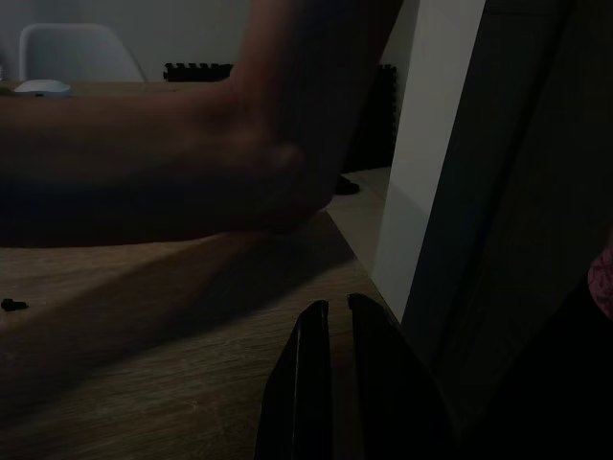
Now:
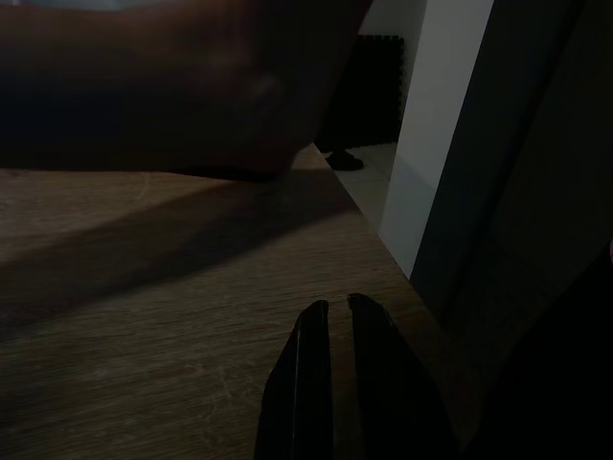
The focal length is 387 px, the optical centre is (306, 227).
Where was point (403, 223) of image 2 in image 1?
[398, 249]
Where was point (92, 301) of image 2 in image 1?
[93, 340]
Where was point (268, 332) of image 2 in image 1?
[260, 368]
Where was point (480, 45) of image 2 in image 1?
[465, 79]
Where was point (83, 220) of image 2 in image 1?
[85, 260]
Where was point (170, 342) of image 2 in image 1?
[166, 380]
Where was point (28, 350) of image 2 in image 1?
[32, 390]
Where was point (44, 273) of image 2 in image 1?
[48, 313]
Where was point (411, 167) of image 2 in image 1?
[404, 193]
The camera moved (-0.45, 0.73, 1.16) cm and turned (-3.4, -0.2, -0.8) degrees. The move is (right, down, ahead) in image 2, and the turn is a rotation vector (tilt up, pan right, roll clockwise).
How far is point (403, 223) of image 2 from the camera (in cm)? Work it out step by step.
Match in image 1: (398, 249)
Lens distortion: small
With the camera's turn undone = (398, 249) rotated by (3.4, 0.2, 0.8) degrees = (399, 227)
Parallax in x = 399 - 403 = -4 px, too small to triangulate
Estimated depth ≈ 74.0 cm
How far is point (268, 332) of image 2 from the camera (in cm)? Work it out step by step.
Match in image 1: (260, 368)
Lens distortion: small
With the camera's turn undone = (260, 368) rotated by (3.4, 0.2, 0.8) degrees = (260, 342)
Parallax in y = 342 - 332 = 10 px
Pixels from centre = 342 - 227 = 115 px
Depth = (focal length * move down - pixels from centre * move ahead) / parallax = (387 * 0.73 - 115 * 1.16) / 10 = (282.51 - 133.4) / 10 = 149.11 / 10 = 14.9 cm
